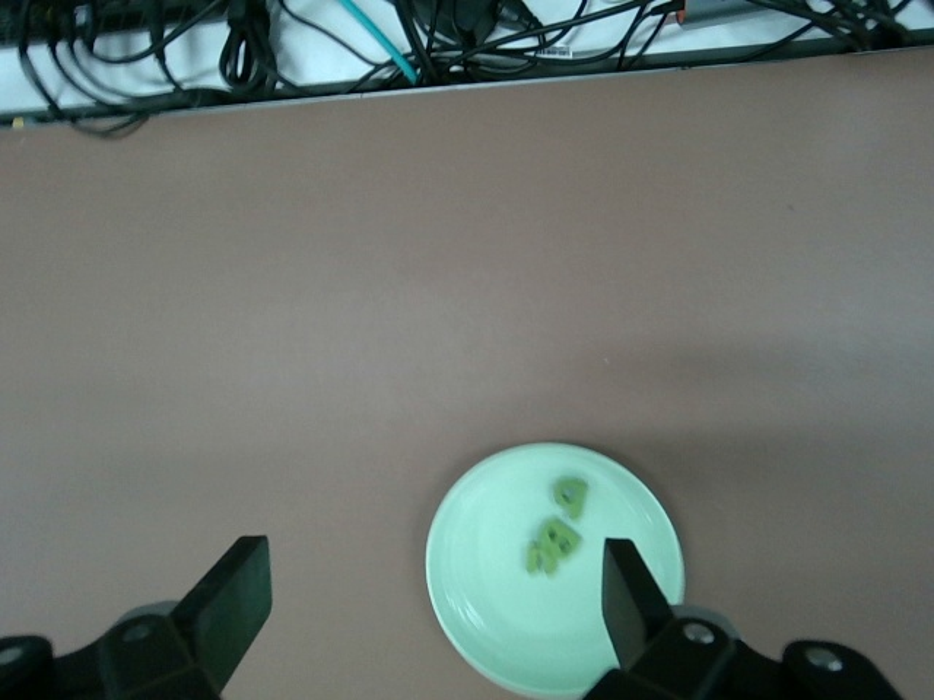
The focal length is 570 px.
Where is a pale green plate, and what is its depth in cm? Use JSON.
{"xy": [530, 630], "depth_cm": 46.8}
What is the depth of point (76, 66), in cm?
52.4
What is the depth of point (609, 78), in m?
0.467
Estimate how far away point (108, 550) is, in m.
0.524
